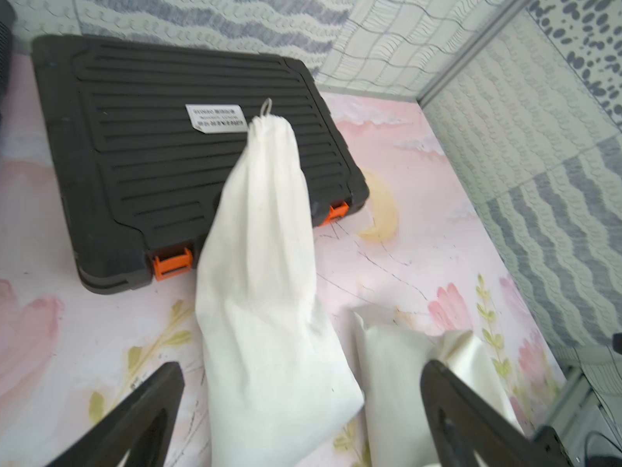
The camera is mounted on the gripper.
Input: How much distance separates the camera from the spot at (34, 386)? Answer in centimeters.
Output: Depth: 22.5 cm.
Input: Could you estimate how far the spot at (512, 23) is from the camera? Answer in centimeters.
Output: Roughly 61.0 cm from the viewpoint.
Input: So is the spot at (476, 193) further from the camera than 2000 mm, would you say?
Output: Nope.
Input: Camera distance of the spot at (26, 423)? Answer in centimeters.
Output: I'd say 21.6 cm.
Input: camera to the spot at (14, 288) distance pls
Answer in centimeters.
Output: It's roughly 24.0 cm from the lens.
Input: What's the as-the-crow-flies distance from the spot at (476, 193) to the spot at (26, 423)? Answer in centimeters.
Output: roughly 90.6 cm
